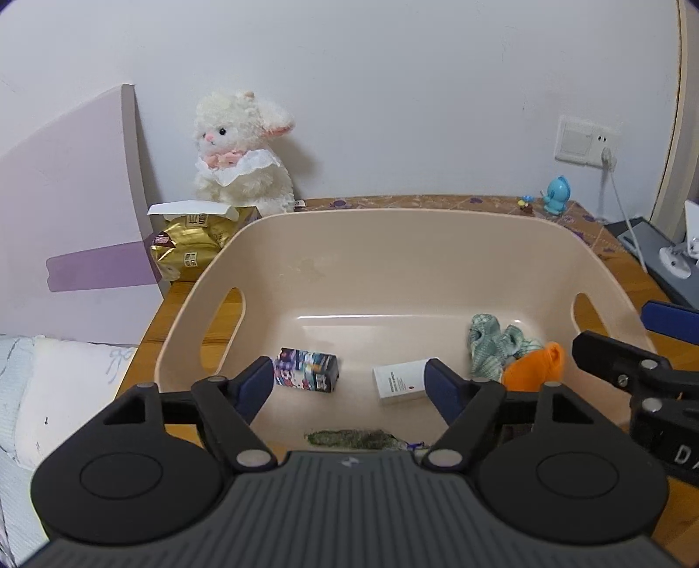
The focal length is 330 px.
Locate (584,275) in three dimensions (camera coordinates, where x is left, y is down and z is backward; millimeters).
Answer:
(-193, -8, -219)

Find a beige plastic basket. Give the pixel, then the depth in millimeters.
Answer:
(393, 227), 279 millimeters

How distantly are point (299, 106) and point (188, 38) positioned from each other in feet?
0.792

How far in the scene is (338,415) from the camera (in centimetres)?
25.2

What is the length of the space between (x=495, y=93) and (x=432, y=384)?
1.761 feet

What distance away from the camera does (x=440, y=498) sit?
0.156ft

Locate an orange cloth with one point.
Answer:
(535, 369)

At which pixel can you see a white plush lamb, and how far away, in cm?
(240,153), 41.9 cm

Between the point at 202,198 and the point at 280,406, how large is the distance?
336 mm

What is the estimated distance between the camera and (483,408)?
8.0 cm

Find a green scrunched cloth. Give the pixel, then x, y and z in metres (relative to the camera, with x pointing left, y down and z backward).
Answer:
(494, 350), at (-0.117, 0.054, -0.245)

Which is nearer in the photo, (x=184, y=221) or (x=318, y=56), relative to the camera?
(x=184, y=221)

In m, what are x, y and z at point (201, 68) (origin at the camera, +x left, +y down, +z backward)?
(0.250, -0.360, -0.411)

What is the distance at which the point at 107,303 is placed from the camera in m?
0.566

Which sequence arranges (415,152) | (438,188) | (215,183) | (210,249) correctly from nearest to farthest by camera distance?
1. (210,249)
2. (215,183)
3. (415,152)
4. (438,188)

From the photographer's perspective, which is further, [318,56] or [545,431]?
[318,56]

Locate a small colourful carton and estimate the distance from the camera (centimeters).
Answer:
(307,376), 26.4 centimeters

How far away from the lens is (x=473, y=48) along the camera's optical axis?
1.324 ft

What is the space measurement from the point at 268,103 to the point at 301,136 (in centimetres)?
10.4

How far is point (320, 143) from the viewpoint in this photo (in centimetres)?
51.7

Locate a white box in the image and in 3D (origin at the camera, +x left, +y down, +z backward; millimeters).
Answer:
(399, 387), at (-38, 82, -251)

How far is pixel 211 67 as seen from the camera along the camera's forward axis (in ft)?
1.355

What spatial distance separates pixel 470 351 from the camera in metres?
0.249
